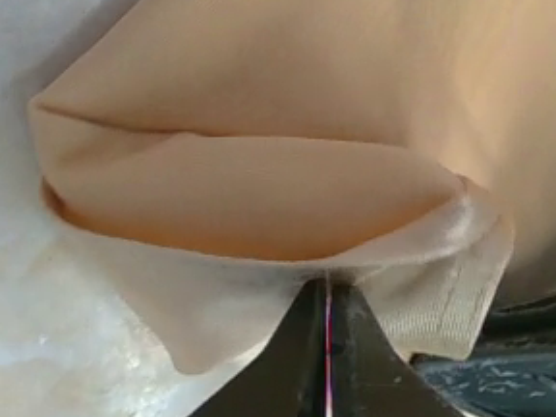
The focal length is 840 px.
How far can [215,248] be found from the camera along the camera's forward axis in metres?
0.148

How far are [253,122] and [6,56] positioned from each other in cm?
5.1

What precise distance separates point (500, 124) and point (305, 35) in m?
0.073

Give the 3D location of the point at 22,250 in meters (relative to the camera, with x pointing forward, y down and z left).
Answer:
(0.165, 0.008, 0.049)

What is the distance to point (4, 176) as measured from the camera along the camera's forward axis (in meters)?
0.155

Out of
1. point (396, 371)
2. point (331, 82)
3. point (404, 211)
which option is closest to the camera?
point (396, 371)

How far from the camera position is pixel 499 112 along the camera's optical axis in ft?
0.703

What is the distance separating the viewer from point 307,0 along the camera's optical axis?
6.50 inches

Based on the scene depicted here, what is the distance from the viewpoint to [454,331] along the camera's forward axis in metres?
0.179

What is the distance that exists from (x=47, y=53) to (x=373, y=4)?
6.8cm

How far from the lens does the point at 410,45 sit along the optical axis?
184mm

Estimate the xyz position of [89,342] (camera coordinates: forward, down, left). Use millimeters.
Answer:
(185, 29, 41)

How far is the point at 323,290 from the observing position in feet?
0.463

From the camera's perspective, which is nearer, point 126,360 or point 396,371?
point 396,371

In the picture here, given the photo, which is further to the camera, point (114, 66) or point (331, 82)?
point (331, 82)

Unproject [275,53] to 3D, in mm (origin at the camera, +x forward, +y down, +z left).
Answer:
(167, -31, 0)

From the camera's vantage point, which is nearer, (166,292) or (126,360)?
(166,292)

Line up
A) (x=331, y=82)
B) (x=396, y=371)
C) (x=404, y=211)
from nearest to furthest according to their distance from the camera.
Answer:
(x=396, y=371), (x=404, y=211), (x=331, y=82)

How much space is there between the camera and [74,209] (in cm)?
15.9

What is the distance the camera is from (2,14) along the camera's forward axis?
0.459ft

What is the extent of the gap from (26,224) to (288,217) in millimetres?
52

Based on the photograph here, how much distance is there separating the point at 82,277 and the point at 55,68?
0.047m

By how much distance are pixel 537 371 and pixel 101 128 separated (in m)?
0.137
